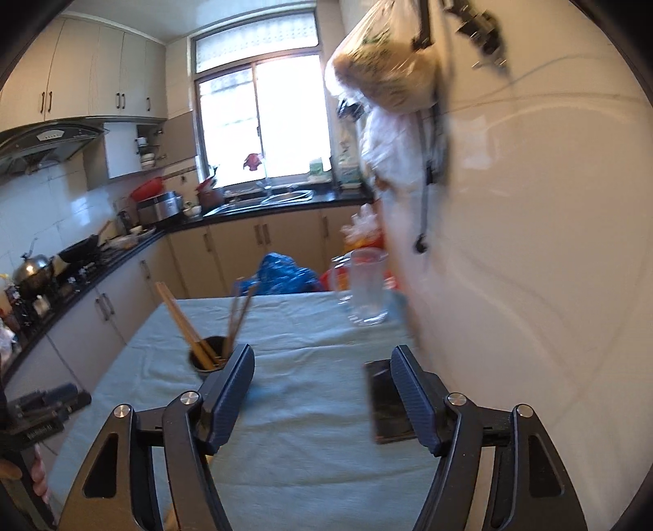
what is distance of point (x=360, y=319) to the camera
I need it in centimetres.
Around 55.6cm.
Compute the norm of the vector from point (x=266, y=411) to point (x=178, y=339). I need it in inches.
I get 12.8in.
